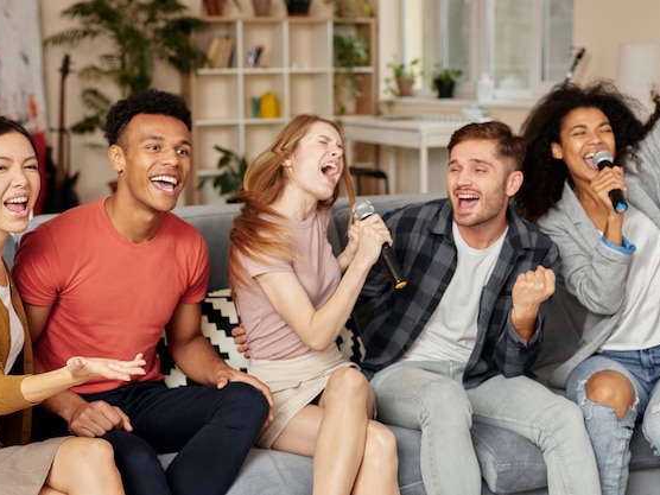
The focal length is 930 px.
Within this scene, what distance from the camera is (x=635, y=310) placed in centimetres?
235

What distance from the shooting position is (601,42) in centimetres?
461

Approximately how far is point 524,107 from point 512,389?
11.4 ft

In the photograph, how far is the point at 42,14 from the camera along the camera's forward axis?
5807 mm

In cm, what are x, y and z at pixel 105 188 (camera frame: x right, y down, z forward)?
(-149, -39, 619)

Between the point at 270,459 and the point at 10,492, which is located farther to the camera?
the point at 270,459

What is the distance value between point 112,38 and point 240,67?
2.95 ft

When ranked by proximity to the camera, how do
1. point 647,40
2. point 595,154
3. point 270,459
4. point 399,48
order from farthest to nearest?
point 399,48 → point 647,40 → point 595,154 → point 270,459

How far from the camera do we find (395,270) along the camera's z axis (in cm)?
199

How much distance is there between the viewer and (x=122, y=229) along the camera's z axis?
205 cm

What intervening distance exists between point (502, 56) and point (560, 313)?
362 cm

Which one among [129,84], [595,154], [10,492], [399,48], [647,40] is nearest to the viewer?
[10,492]

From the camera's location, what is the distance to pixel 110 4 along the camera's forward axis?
5.77 m

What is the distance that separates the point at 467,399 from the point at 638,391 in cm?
45

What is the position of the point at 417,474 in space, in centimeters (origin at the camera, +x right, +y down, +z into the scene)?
(19, 49, 202)

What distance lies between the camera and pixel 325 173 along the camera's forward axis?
2.16 m

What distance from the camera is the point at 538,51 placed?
5.49m

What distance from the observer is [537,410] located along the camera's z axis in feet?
6.84

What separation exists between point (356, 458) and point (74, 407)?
0.60 m

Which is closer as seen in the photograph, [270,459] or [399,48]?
[270,459]

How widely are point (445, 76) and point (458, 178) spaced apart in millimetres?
4200

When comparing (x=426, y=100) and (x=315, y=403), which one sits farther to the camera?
(x=426, y=100)

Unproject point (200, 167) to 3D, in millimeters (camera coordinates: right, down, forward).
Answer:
(-901, -551, 6484)
